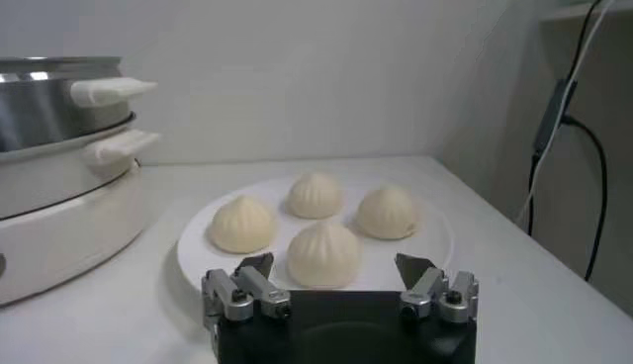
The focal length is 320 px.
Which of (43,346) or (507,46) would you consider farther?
(507,46)

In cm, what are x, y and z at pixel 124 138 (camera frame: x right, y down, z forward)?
(-21.4, -4.8, 35.1)

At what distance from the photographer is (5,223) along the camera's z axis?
284 millimetres

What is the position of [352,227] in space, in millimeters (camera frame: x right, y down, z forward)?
(42, 58, 421)

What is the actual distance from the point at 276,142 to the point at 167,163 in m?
0.24

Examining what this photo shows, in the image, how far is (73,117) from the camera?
30.5 centimetres

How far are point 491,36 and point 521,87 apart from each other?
0.435ft

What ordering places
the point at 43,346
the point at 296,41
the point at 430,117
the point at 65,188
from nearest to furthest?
the point at 43,346, the point at 65,188, the point at 296,41, the point at 430,117

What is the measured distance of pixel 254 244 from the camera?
0.37 metres

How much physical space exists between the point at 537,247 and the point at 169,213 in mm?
508

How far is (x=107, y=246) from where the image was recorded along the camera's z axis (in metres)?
0.36

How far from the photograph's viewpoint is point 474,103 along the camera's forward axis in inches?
26.93

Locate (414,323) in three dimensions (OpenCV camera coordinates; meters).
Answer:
(0.042, 0.062, 0.141)

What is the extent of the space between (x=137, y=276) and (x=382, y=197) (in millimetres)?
287

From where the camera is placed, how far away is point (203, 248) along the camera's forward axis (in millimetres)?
363

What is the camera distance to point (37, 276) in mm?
309

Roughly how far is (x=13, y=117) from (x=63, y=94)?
0.04 m

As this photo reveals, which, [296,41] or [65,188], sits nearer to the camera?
[65,188]

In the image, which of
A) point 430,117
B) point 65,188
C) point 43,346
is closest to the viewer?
point 43,346

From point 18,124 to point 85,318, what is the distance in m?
0.18

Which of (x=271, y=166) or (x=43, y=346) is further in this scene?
(x=271, y=166)

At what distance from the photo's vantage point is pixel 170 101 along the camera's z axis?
2.114 feet

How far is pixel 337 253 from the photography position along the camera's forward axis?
0.994ft
